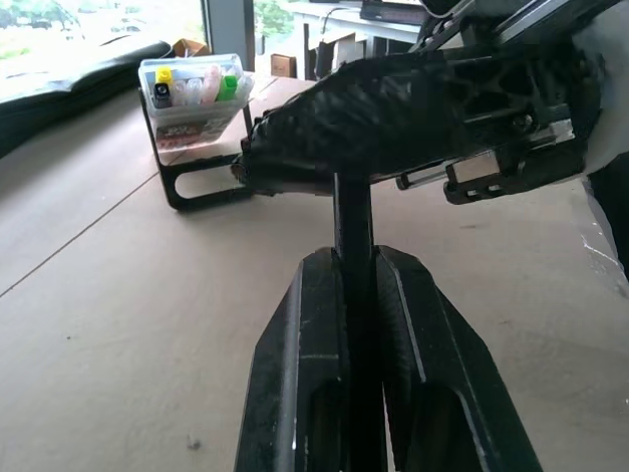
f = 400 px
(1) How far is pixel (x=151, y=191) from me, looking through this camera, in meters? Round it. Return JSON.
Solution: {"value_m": 0.33}
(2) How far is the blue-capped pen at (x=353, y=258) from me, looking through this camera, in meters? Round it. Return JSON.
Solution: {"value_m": 0.09}
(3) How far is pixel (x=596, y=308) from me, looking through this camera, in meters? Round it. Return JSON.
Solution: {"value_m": 0.24}
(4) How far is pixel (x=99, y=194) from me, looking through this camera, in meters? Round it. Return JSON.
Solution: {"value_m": 0.32}
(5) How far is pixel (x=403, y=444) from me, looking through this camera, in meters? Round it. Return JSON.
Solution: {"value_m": 0.06}
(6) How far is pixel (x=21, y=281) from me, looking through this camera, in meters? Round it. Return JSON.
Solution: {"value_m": 0.24}
